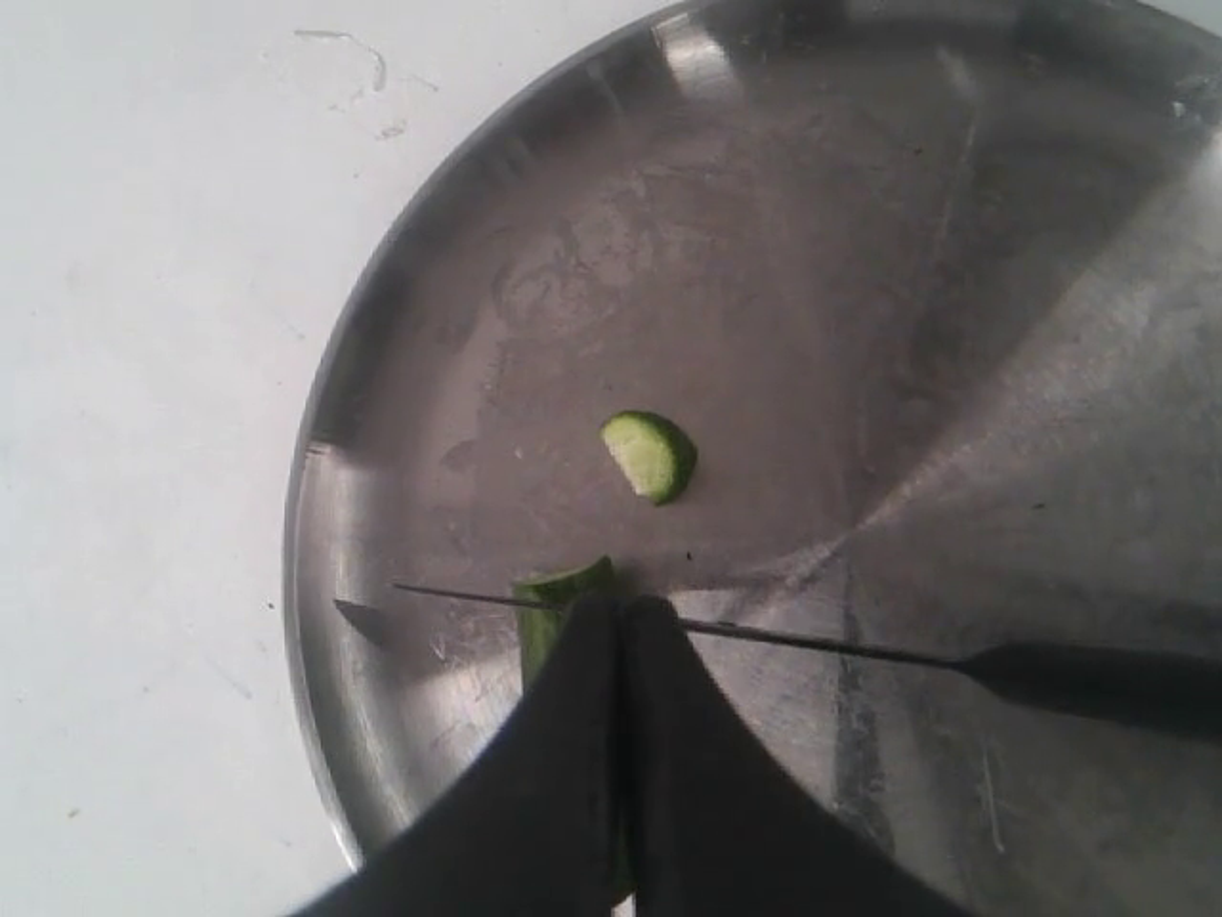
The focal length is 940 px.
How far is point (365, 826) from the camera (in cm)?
21.2
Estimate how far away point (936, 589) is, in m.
0.206
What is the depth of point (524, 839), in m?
0.068
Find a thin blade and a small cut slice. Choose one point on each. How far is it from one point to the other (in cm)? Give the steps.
Thin blade: at (804, 642), depth ≈ 21.0 cm
Small cut slice: at (650, 457), depth ≈ 21.8 cm
Gap across the image ≈ 5.3 cm
Depth gap = 21.8 − 21.0 = 0.8 cm
Straight-line distance = √(gap across the image² + depth gap²) = √(5.3² + 0.8²) = 5.4 cm
